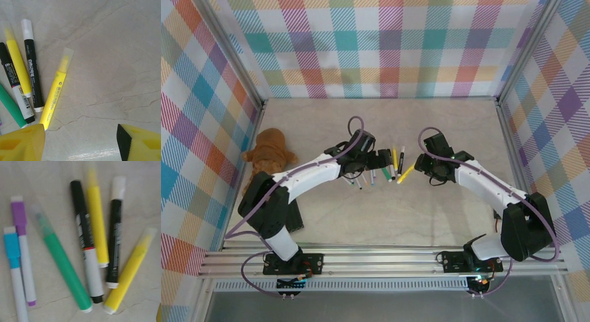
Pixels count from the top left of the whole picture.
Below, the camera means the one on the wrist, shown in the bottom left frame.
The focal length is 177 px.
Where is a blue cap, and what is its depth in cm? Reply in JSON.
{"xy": [11, 244], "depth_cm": 17.3}
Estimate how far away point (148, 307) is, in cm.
25.1
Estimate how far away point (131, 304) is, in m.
0.239
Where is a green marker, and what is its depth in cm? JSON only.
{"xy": [66, 270], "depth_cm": 19.2}
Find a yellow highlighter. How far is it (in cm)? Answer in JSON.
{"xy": [97, 223], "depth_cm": 21.2}
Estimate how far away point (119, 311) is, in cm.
23.0
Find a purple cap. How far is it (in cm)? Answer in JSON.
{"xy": [18, 217], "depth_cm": 17.8}
